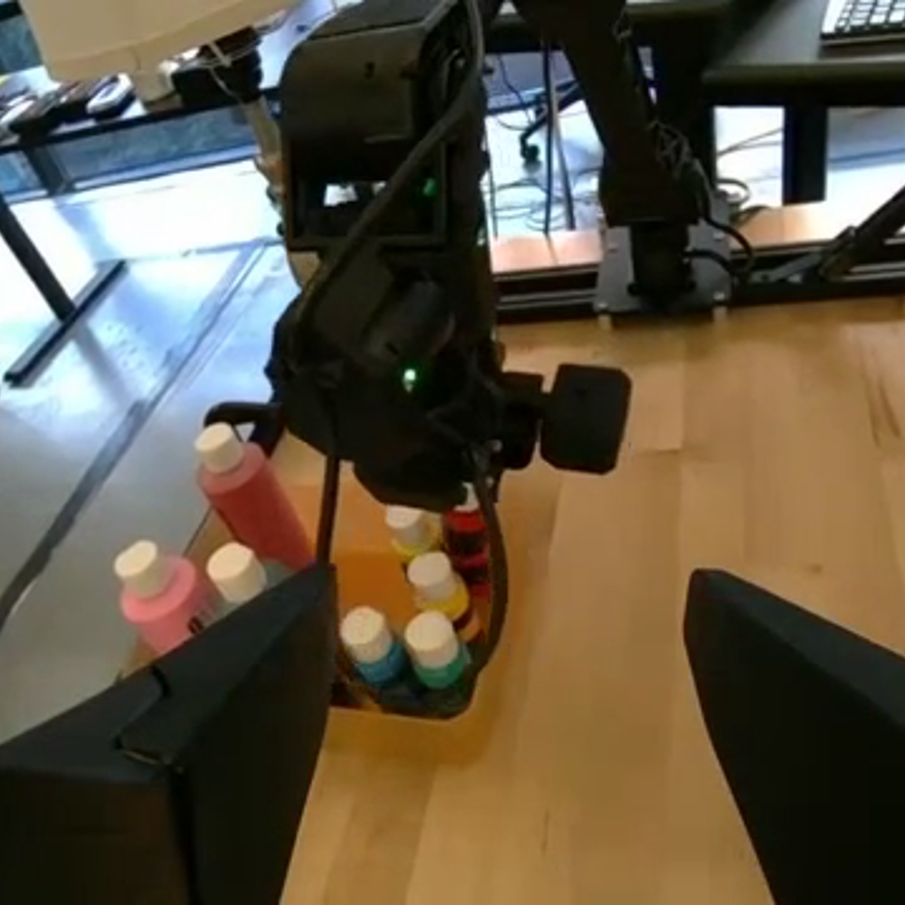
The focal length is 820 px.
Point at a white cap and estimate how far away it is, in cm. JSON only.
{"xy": [217, 443], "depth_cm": 54.7}
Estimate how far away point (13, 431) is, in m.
2.643
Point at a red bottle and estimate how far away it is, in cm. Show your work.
Location: (240, 486)
Endpoints: (223, 516), (280, 484)
Apparent size = sqrt((280 - 223)**2 + (516 - 484)**2) = 65 px
Actual size ~ 4.5 cm
Depth = focal length * actual size / apparent size = 820 * 4.5 / 65 = 56.8 cm
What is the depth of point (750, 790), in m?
0.089
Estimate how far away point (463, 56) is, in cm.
31.7
